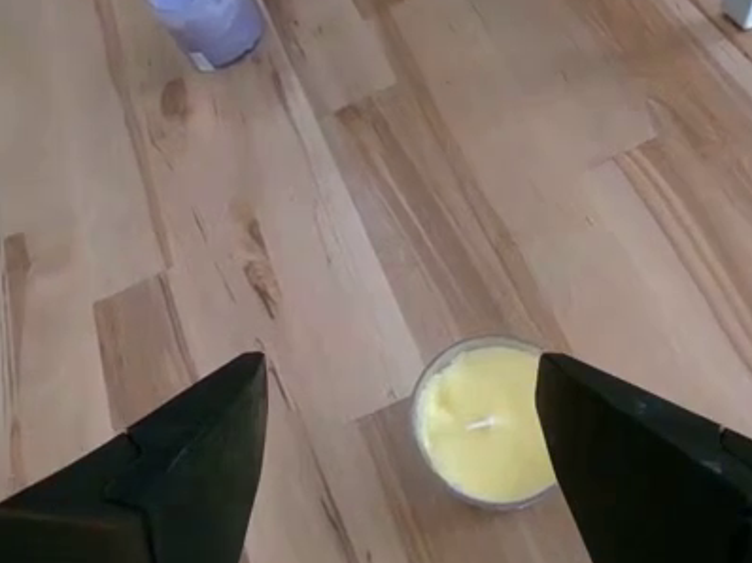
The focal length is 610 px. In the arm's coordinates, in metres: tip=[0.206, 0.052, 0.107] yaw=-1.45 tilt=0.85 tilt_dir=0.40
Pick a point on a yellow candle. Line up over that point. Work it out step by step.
Yellow candle: pixel (480, 439)
Spot straight below the gripper: (481, 455)
Gap right in the picture ≈ 0.000 m
Gap up in the picture ≈ 0.005 m
Picture right, in the arm's axes = (cos(yaw), sin(yaw)) = (cos(-1.45), sin(-1.45)) = (0.121, -0.993)
Picture up, in the arm's axes = (-sin(yaw), cos(yaw)) = (0.993, 0.121)
Move = gap right × picture right + gap up × picture up = 0.000 × (0.121, -0.993) + 0.005 × (0.993, 0.121) = (0.005, 0.001) m
New position = tip + move = (0.206, 0.052) + (0.005, 0.001) = (0.211, 0.053) m
Distance to move = √(0.005² + 0.001²) = 0.005 m
Lined up before the move (within 0.02 m)? 0.005 < 0.02, so yes
